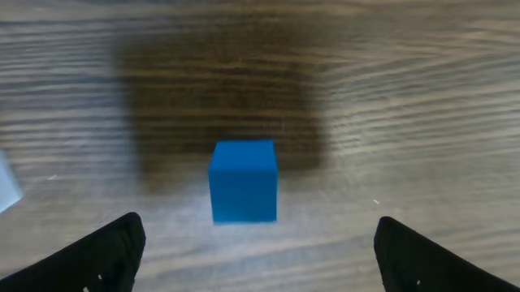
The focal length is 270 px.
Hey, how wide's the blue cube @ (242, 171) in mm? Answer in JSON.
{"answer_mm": 25}
